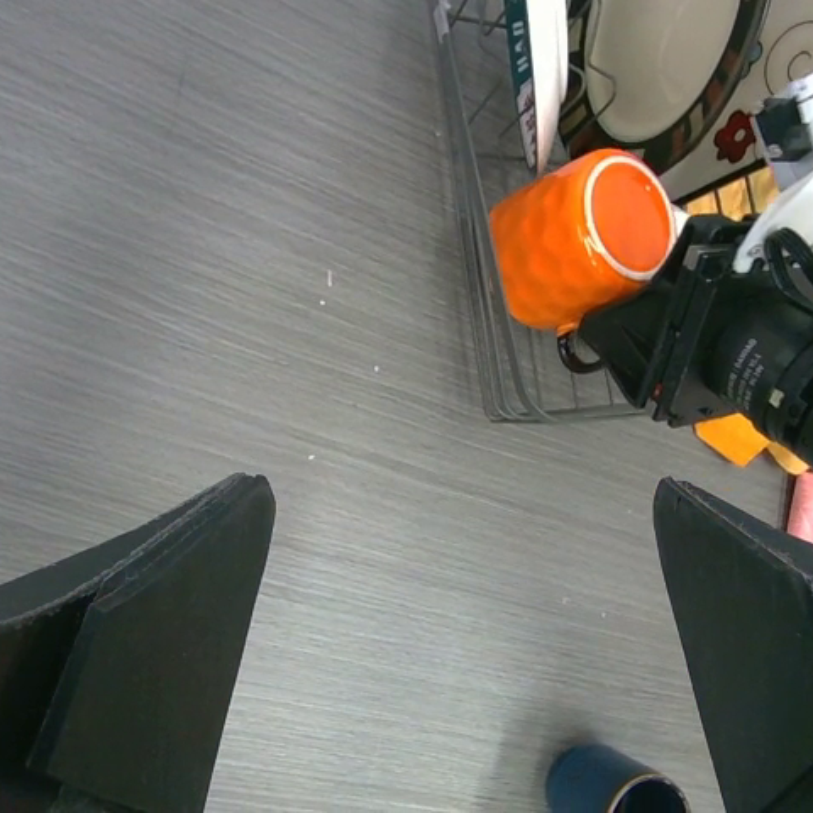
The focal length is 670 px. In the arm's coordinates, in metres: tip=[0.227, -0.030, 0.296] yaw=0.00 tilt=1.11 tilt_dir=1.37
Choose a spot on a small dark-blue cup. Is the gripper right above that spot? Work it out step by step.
Small dark-blue cup: pixel (595, 778)
Where the gripper would land: (289, 523)
Offset right in the picture ≈ 0.182 m
Offset up in the picture ≈ -0.153 m
Picture right, in the arm's axes = (cos(yaw), sin(yaw)) = (cos(0.00), sin(0.00)) = (1.000, 0.000)
Picture up, in the arm's axes = (-sin(yaw), cos(yaw)) = (0.000, 1.000)
Move = offset right × picture right + offset up × picture up = 0.182 × (1.000, 0.000) + (-0.153) × (0.000, 1.000) = (0.182, -0.153) m
Target = tip + move = (0.227, -0.030) + (0.182, -0.153) = (0.409, -0.183) m
Distance to move = √(0.182² + (-0.153)²) = 0.238 m
Lined up (within 0.02 m)? 0.238 ≥ 0.02, so no
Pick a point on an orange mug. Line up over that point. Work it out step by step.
Orange mug: pixel (590, 229)
Where the gripper would land: (289, 523)
Offset right in the picture ≈ 0.122 m
Offset up in the picture ≈ 0.147 m
Picture right, in the arm's axes = (cos(yaw), sin(yaw)) = (cos(0.00), sin(0.00)) = (1.000, 0.000)
Picture up, in the arm's axes = (-sin(yaw), cos(yaw)) = (0.000, 1.000)
Move = offset right × picture right + offset up × picture up = 0.122 × (1.000, 0.000) + 0.147 × (0.000, 1.000) = (0.122, 0.147) m
Target = tip + move = (0.227, -0.030) + (0.122, 0.147) = (0.349, 0.117) m
Distance to move = √(0.122² + 0.147²) = 0.191 m
Lined up before moving (within 0.02 m)? 0.191 ≥ 0.02, so no
